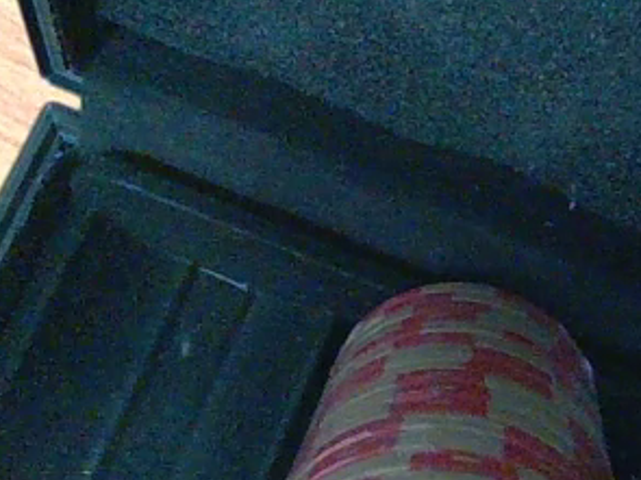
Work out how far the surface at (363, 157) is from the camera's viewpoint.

about 12.2 centimeters

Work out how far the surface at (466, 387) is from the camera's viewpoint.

about 9.4 centimeters

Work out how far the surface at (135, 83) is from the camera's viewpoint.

about 12.6 centimeters

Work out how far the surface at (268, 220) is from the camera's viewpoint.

about 13.3 centimeters

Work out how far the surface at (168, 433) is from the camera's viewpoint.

about 14.7 centimeters

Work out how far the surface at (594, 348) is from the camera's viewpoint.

about 12.8 centimeters

